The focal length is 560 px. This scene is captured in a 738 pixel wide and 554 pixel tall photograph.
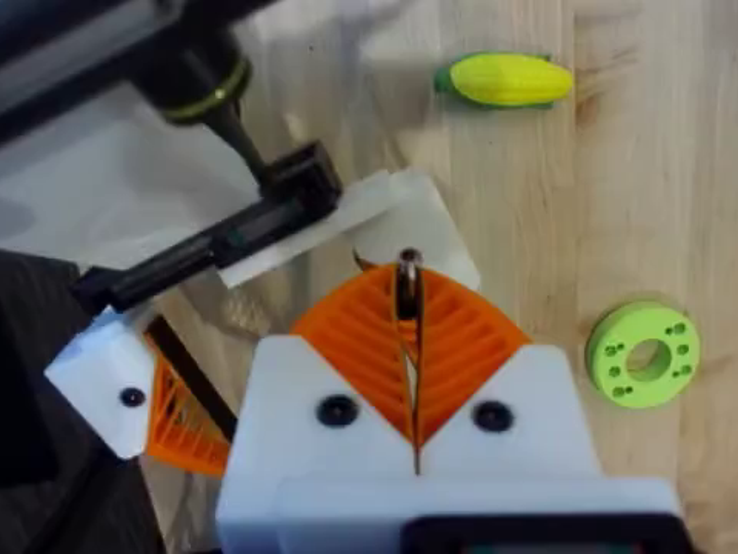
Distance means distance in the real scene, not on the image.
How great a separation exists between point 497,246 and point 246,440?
0.31 m

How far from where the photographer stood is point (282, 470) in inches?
4.88

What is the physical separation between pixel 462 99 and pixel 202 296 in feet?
0.76

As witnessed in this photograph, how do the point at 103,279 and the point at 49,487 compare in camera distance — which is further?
the point at 49,487

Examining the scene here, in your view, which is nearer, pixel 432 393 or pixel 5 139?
pixel 5 139

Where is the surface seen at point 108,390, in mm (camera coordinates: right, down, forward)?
(-107, 47, 241)

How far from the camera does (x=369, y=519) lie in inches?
4.19

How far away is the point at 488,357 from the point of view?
0.528 feet

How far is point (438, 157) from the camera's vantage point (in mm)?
391

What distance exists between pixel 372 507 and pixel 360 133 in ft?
1.01

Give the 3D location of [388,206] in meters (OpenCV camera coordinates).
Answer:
(0.007, -0.026, 0.212)

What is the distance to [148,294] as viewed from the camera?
0.22m

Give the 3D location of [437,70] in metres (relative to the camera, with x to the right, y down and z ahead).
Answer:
(0.046, -0.138, 0.371)

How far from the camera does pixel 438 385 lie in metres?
0.15

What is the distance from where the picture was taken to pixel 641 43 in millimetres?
372

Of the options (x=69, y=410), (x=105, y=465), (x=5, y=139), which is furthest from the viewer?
(x=69, y=410)

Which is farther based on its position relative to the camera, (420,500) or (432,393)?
(432,393)

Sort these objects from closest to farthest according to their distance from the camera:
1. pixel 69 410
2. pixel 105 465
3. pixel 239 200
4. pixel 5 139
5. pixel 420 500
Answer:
pixel 5 139, pixel 420 500, pixel 239 200, pixel 105 465, pixel 69 410

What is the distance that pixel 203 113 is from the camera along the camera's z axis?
101mm

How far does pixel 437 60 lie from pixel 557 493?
0.32m

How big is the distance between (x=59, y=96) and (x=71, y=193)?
0.201ft

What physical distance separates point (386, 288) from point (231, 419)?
0.420 feet

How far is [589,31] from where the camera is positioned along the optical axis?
36.8 centimetres
